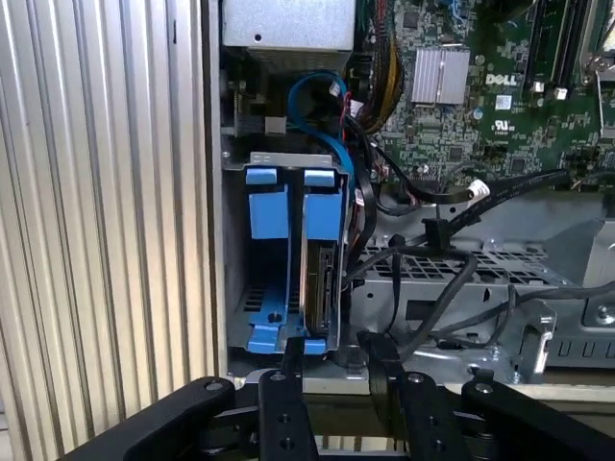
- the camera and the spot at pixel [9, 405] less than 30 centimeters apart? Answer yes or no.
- no
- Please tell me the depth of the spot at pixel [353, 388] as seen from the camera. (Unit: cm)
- Somewhere near 22.9 centimeters.
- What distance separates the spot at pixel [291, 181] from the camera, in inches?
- It's 8.6 inches away.
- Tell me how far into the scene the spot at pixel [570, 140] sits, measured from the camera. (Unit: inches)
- 13.1 inches or so.
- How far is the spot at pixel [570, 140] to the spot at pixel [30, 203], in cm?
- Somewhere around 51.0 centimeters.
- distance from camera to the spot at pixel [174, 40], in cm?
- It's 33.2 centimeters away.
